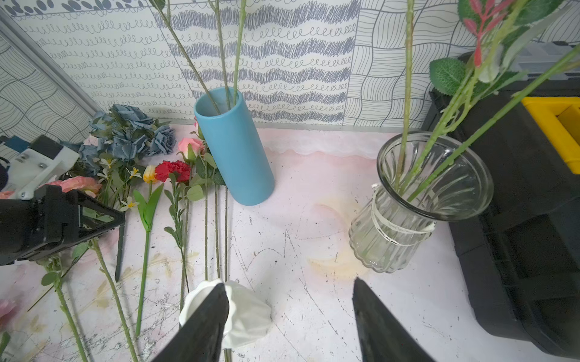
If this image is rotated 90 degrees counterclockwise, would the red carnation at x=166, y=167 end up above or below the gripper? below
Should a stitched panorama frame go on the left or right edge to reveal more space on the side of the gripper opposite the blue vase? right
Suppose the red carnation and the blue vase were aligned directly in front of the lens, one behind the other. Which would hide the other, the red carnation or the blue vase? the blue vase
Were the photo reflected across its horizontal midline, where would the red carnation end up, right or left? left
